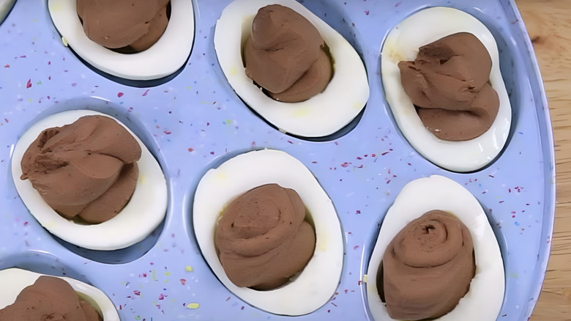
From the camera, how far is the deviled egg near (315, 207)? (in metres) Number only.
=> 0.258
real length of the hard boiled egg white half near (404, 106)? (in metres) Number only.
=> 0.058
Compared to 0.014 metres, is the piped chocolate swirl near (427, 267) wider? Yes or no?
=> yes
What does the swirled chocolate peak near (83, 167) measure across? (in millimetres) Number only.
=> 36
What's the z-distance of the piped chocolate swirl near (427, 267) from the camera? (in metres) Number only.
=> 0.244
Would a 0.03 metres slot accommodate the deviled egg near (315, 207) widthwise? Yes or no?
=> no
